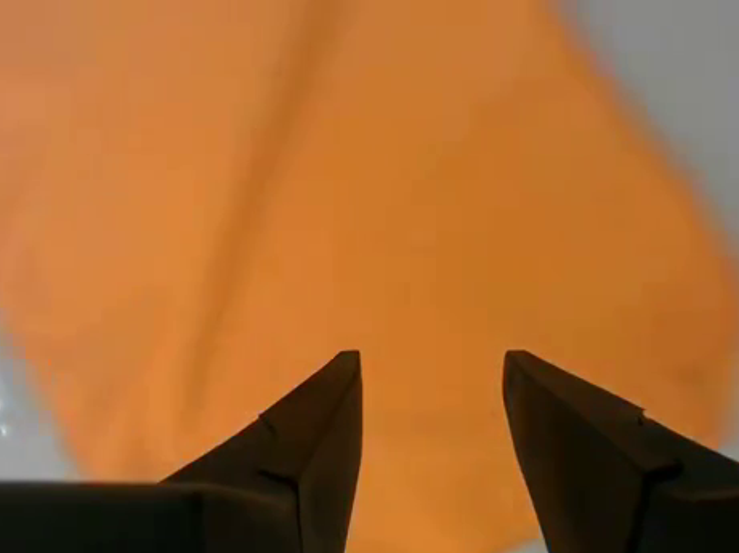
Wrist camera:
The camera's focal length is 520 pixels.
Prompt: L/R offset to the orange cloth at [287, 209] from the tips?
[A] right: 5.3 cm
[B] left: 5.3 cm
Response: B

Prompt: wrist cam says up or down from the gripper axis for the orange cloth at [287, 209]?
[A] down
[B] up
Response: B

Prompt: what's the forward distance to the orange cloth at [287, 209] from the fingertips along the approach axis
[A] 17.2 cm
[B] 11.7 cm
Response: B

